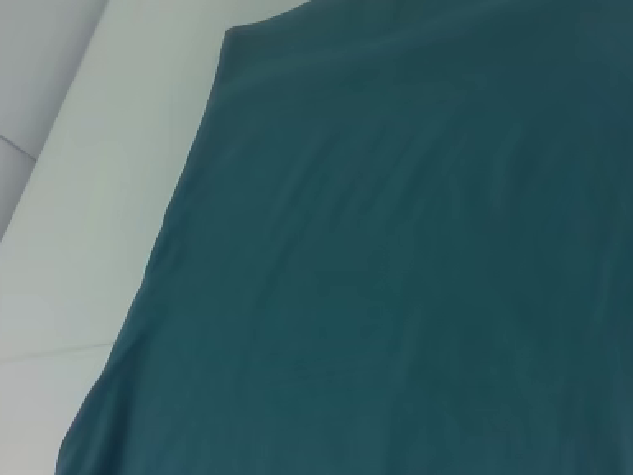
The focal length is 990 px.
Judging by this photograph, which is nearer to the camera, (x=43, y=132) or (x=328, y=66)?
(x=328, y=66)

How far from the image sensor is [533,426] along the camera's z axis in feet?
1.382

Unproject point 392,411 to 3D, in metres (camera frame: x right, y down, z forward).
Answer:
(0.036, 0.083, 0.478)

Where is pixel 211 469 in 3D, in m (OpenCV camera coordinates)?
(-0.057, 0.126, 0.545)

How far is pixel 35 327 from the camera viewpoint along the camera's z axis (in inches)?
30.82

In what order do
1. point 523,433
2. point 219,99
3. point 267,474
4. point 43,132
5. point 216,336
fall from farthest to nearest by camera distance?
point 43,132, point 219,99, point 216,336, point 267,474, point 523,433

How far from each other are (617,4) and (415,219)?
0.151m

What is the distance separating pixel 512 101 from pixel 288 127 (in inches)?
7.35

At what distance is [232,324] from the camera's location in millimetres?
603

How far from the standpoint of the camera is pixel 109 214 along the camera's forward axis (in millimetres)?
800

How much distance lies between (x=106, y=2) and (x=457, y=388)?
75.8 centimetres

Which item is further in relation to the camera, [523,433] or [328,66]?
[328,66]

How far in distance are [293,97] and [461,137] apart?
0.180 meters

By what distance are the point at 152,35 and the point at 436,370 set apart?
1.872ft

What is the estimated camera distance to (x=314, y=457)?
0.496m

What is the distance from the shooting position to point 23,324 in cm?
80.1

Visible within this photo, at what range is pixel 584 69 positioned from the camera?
1.680ft

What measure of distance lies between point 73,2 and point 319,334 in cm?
64.0

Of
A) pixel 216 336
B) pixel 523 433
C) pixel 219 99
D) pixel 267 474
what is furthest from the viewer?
pixel 219 99

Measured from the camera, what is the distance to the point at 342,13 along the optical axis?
711 mm

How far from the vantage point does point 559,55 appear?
0.531 metres

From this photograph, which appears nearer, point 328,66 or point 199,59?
point 328,66

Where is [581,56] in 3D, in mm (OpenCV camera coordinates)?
(136, -93, 519)
